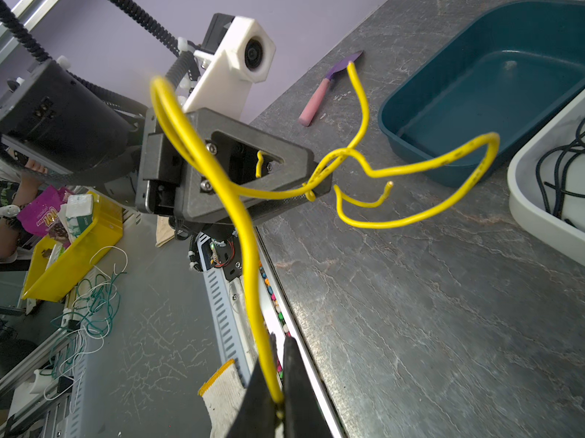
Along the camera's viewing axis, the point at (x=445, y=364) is 0.273 m out.
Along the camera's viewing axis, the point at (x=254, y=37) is 0.168 m out.
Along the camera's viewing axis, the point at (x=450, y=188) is 0.343 m out.
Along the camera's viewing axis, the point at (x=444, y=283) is 0.303 m out.
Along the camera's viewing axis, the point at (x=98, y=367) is 0.497 m out.
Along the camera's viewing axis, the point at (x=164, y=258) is 0.548 m out.
